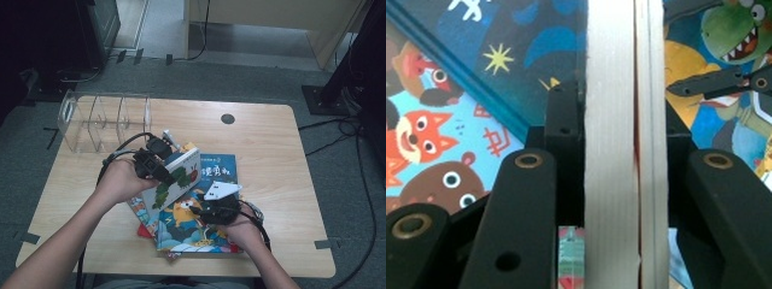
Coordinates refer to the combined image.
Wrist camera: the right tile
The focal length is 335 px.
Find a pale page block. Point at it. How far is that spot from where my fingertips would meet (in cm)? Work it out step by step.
Where the fingertips would meet: pixel (598, 110), depth ~ 11.2 cm
Pale page block: pixel (623, 59), depth ~ 7.7 cm
Ahead = object depth - fingertip depth = 7.7 - 11.2 = -3.5 cm
Right of the fingertips ~ 0.3 cm
Down from the fingertips ~ -1.2 cm
Total distance = sqrt(ahead**2 + right**2 + down**2) = sqrt((-3.5)**2 + 0.3**2 + (-1.2)**2) = 3.7 cm
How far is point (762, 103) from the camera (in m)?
0.221
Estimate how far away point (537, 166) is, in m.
0.074
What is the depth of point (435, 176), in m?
0.190
